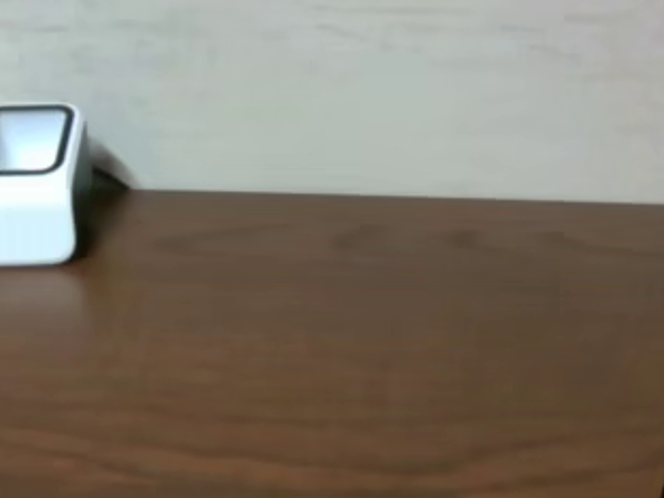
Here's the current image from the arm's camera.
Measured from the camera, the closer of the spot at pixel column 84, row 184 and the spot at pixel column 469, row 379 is the spot at pixel column 469, row 379.
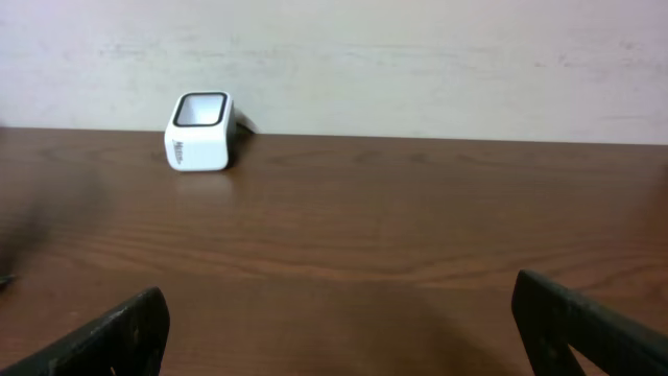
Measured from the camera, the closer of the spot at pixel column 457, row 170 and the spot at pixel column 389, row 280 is the spot at pixel column 389, row 280.
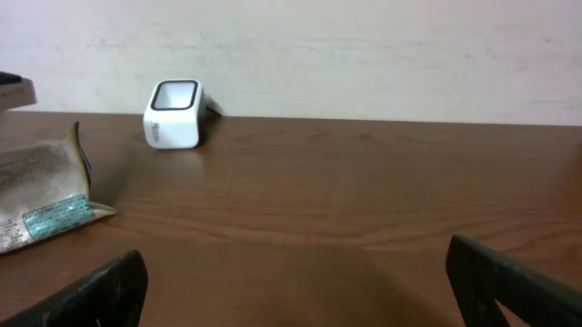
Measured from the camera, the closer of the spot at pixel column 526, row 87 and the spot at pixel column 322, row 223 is the spot at pixel column 322, row 223.
